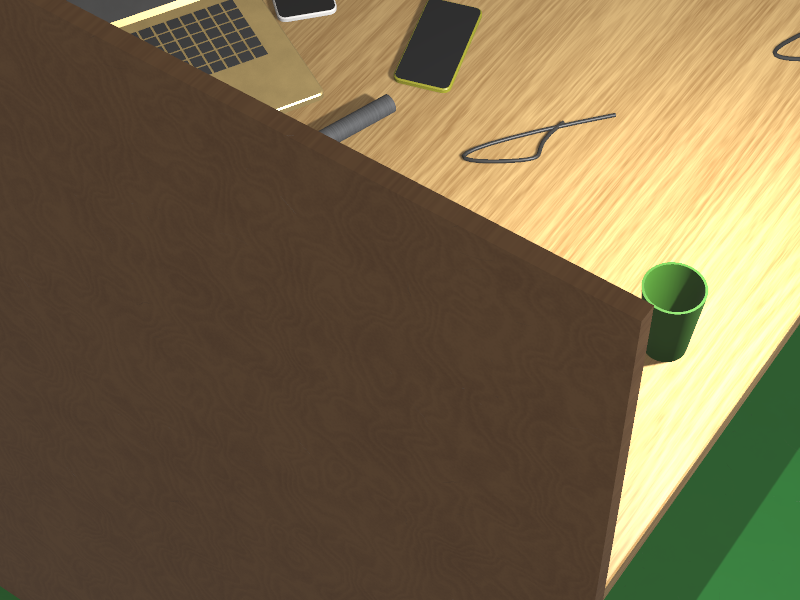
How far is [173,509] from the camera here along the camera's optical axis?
2.372m

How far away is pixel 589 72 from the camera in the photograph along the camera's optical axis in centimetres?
240.7

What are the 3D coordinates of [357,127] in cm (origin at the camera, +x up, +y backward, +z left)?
(20.9, -232.4, 5.1)

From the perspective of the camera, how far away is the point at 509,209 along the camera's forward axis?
89.25 inches

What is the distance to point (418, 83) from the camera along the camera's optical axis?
2384 mm

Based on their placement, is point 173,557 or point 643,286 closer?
point 643,286

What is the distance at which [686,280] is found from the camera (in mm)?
2096

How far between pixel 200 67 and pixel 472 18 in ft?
1.161

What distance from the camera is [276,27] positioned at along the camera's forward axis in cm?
243.8

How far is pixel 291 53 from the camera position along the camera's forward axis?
241.0 centimetres

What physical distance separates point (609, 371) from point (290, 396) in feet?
1.555

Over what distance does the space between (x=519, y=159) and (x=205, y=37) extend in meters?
0.438

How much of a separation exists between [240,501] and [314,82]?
530mm

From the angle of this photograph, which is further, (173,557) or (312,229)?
(173,557)

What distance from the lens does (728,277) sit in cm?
220.4

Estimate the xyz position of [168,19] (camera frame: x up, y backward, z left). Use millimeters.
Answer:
(358, -2447, 295)
